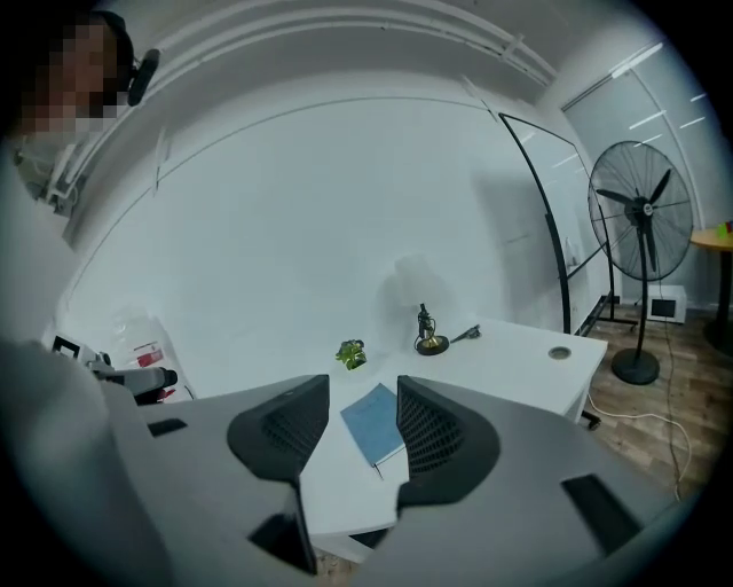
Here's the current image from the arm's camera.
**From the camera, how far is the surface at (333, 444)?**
35cm.

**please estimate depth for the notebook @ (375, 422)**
37cm.

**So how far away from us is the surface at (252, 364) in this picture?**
70cm.

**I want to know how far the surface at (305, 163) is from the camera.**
72cm.

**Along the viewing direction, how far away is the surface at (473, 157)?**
83cm.

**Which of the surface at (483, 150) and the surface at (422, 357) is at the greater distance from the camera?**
The surface at (483, 150).

